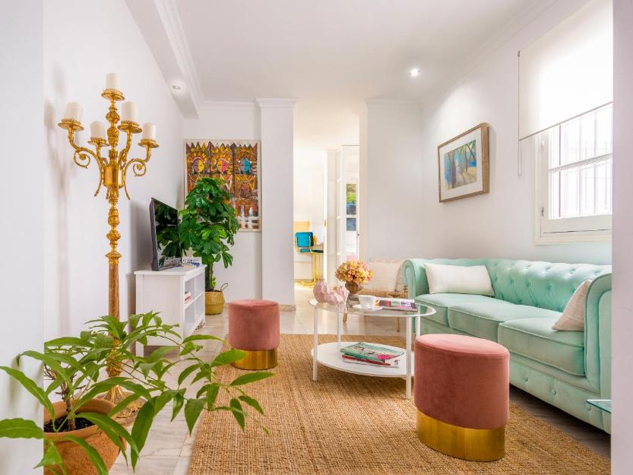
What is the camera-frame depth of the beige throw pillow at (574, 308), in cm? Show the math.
Edge pixels: (586, 280), (578, 331)
Real size parallel to the image plane ≈ 24.4 cm
Size in pixels = √((586 - 578)² + (331 - 280)²) = 52 px
Focal length ≈ 350 px
Depth = focal length · real size / size in pixels = 350 · 24.4 / 52 = 164.2 cm
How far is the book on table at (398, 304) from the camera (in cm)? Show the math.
Edge pixels: (378, 303), (418, 306)
Real size parallel to the image plane ≈ 25.2 cm
Size in pixels = √((418 - 378)² + (306 - 303)²) = 40 px
Depth = focal length · real size / size in pixels = 350 · 25.2 / 40 = 220.5 cm
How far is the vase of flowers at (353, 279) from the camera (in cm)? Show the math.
Edge pixels: (341, 263), (362, 288)
Real size parallel to the image plane ≈ 24.1 cm
Size in pixels = √((362 - 341)² + (288 - 263)²) = 33 px
Depth = focal length · real size / size in pixels = 350 · 24.1 / 33 = 255.6 cm
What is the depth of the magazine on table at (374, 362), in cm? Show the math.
Edge pixels: (343, 359), (399, 363)
Real size parallel to the image plane ≈ 34.9 cm
Size in pixels = √((399 - 343)² + (363 - 359)²) = 56 px
Depth = focal length · real size / size in pixels = 350 · 34.9 / 56 = 218.1 cm
